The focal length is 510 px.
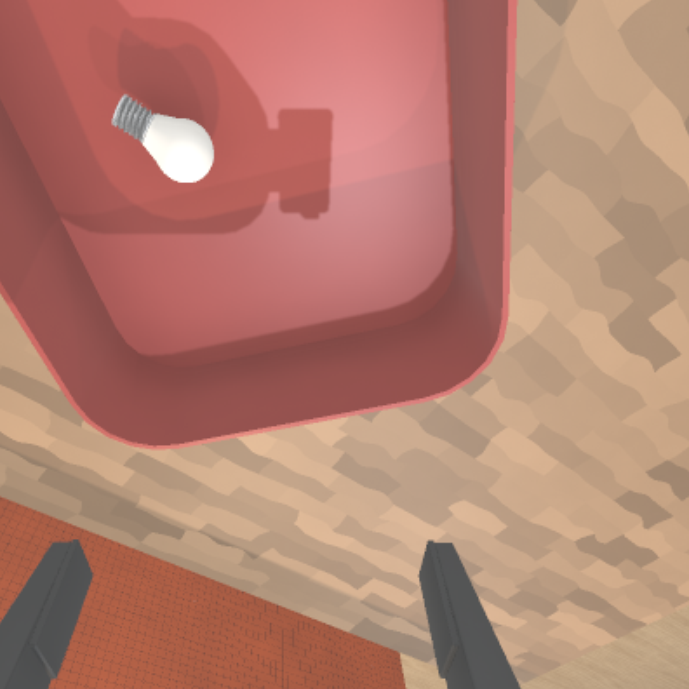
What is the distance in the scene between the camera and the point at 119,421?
0.800 ft

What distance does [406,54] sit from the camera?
0.23 m

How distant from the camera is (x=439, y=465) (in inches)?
14.53

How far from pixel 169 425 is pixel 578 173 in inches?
9.44

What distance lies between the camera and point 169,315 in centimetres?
28.3

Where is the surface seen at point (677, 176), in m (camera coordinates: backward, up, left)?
(-0.277, 0.081, -0.163)

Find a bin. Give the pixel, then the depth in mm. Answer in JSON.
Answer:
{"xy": [296, 105], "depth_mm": 238}

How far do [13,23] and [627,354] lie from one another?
1.176 feet

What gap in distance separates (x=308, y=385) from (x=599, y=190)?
0.18m

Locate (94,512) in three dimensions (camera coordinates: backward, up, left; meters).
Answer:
(-0.363, -0.128, 0.190)

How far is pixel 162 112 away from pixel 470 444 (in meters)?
0.27

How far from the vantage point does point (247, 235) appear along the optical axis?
26.5 cm

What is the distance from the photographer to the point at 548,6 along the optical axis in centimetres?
23.4

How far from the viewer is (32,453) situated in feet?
1.07

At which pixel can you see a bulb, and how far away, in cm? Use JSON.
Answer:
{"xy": [167, 140], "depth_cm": 21.7}

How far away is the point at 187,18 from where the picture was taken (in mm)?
217
